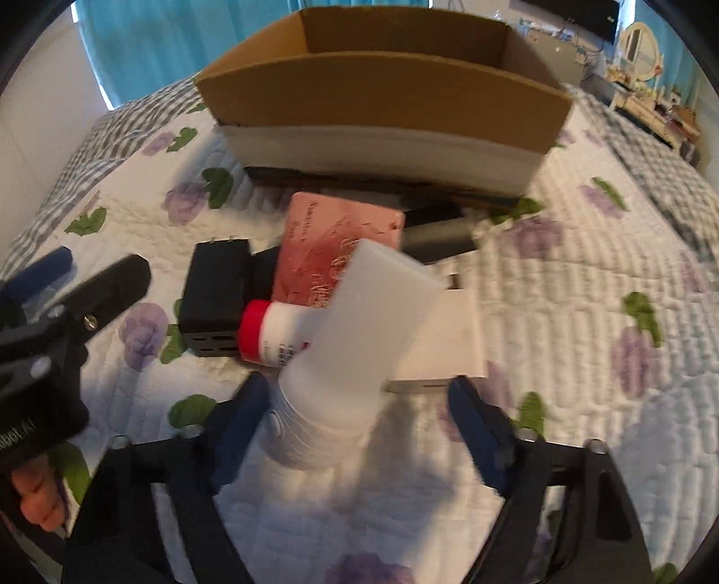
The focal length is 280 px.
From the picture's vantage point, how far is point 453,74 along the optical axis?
88 mm

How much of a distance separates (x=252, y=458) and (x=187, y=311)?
0.083m

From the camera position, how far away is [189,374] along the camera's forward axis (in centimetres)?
13.8

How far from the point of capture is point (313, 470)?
0.383ft

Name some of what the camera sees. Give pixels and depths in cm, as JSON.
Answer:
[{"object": "flat white box", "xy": [443, 346], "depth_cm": 12.9}, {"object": "black power adapter", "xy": [215, 301], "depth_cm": 13.2}, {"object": "pink box", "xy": [332, 251], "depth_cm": 15.3}, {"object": "open cardboard box", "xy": [382, 94], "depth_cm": 10.7}, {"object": "white tube", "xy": [359, 341], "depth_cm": 8.5}, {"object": "red cap", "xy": [253, 331], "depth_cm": 12.9}]

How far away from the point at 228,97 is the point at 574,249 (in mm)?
235

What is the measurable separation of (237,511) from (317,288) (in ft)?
0.426

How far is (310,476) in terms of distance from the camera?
0.379 ft

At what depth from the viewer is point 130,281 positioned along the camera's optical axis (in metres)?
0.078

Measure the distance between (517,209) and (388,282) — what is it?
0.525 feet

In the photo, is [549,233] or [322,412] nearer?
[322,412]

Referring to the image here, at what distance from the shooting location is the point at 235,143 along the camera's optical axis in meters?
0.153

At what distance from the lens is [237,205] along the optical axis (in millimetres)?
198

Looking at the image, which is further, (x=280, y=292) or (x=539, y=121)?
(x=280, y=292)

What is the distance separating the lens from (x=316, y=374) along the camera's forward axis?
0.093m

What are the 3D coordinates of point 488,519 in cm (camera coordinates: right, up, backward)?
(6.7, -11.3, -9.9)

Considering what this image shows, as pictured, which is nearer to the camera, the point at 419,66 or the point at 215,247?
the point at 419,66

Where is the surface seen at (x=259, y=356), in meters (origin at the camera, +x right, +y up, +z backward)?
(-0.050, -0.027, -0.130)
